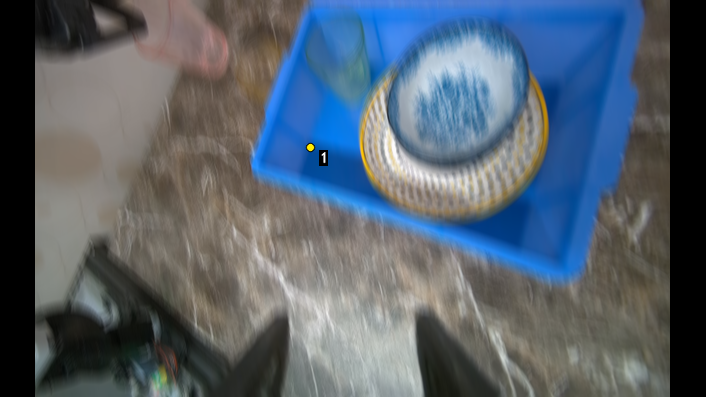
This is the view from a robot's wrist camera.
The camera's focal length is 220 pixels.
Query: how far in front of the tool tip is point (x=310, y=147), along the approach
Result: ~320 mm
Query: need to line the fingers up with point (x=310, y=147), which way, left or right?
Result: left
